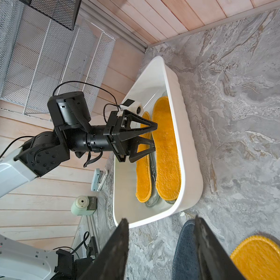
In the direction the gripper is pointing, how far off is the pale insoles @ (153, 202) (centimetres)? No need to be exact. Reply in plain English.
The pale insoles @ (153, 202) lies ahead of the gripper tips, along the gripper axis, by 20 cm.
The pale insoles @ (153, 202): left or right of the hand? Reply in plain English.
Relative to the gripper, the pale insoles @ (153, 202) is on the left.
